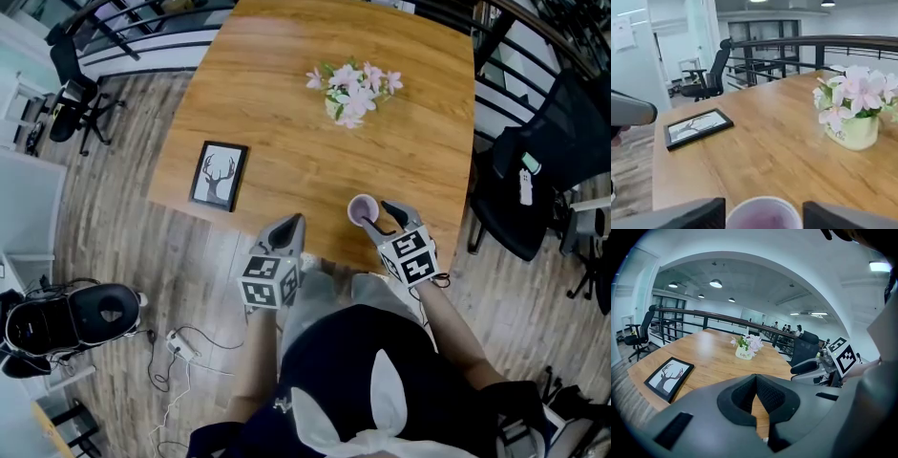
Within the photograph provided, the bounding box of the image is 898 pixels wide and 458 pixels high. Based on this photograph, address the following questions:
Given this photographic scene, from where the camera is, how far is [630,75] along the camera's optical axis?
230.7 cm

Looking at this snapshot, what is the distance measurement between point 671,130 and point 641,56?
8.325 ft

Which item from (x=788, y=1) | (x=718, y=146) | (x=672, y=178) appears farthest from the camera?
(x=788, y=1)

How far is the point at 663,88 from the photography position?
2.641 meters

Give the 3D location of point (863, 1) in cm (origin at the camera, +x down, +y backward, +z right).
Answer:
(-362.4, -417.5, 344.1)

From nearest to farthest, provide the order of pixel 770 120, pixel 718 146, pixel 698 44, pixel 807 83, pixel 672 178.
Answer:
pixel 672 178, pixel 718 146, pixel 770 120, pixel 807 83, pixel 698 44

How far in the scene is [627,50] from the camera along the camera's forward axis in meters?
2.174

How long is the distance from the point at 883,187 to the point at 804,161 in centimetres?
16.4

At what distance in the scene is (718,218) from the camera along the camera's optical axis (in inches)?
3.35

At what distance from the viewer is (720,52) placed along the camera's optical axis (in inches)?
98.22

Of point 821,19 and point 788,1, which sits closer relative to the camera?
point 788,1

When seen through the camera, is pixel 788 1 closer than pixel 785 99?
No

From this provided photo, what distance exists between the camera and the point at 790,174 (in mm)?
312

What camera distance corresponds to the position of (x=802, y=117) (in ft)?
1.689

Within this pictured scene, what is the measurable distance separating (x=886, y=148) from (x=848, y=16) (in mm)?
6631

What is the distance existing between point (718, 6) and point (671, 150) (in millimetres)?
5265

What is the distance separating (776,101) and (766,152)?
31.1 centimetres

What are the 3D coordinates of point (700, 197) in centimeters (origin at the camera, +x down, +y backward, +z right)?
(15.3, -28.5, -10.1)

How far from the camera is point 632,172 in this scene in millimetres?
1520

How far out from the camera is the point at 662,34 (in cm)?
384.2

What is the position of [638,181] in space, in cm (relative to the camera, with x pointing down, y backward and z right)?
(64.9, -139.5, -113.8)

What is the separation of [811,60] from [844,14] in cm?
210.2

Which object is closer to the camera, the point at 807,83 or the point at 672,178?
the point at 672,178
